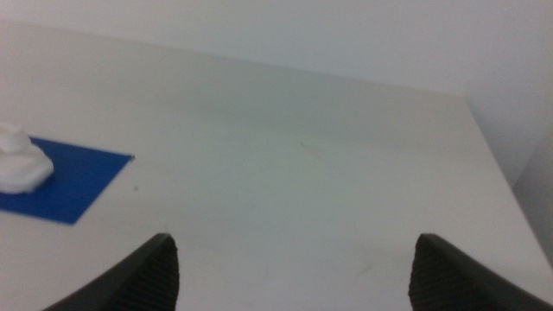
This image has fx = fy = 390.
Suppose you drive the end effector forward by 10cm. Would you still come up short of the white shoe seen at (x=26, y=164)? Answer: Yes
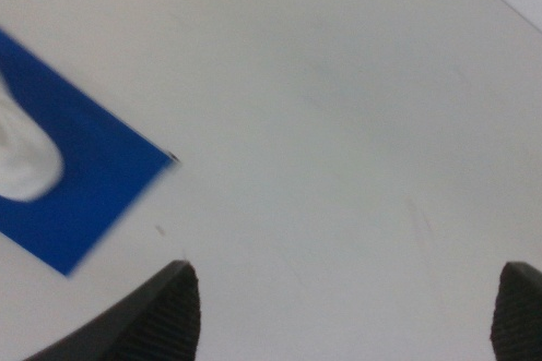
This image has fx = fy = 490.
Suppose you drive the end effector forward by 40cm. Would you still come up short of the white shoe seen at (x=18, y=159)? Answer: No
